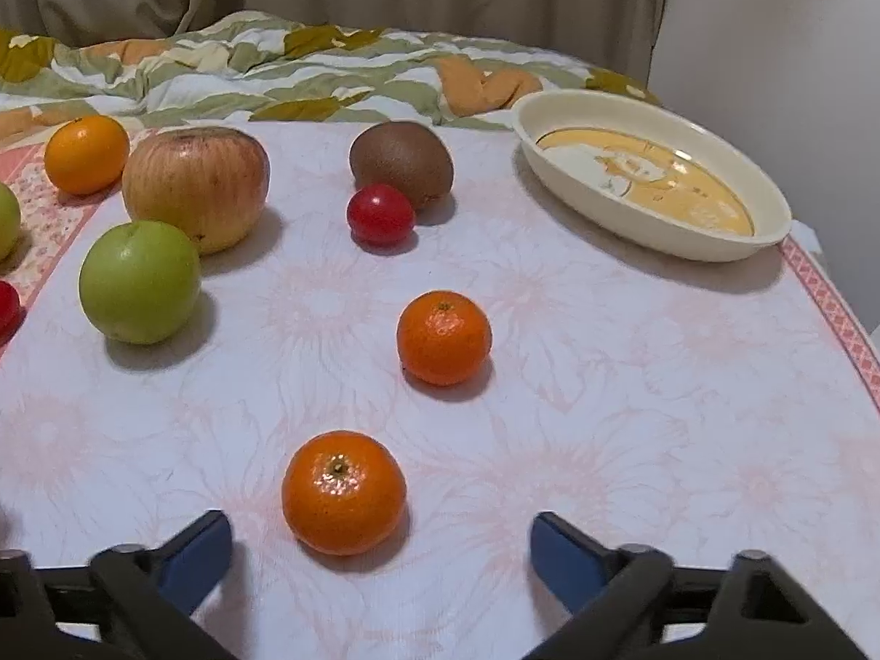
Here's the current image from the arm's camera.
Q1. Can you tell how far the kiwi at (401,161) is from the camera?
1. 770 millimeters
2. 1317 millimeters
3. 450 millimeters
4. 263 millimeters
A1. 4. 263 millimeters

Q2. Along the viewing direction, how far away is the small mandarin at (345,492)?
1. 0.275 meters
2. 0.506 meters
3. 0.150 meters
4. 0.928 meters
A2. 3. 0.150 meters

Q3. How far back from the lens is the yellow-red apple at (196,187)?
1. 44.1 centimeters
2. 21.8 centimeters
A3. 2. 21.8 centimeters

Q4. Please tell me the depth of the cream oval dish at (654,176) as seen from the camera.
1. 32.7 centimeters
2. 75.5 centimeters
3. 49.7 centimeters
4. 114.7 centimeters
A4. 1. 32.7 centimeters

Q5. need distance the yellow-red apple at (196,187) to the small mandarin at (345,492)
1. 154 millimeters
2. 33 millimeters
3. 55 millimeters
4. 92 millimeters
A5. 1. 154 millimeters

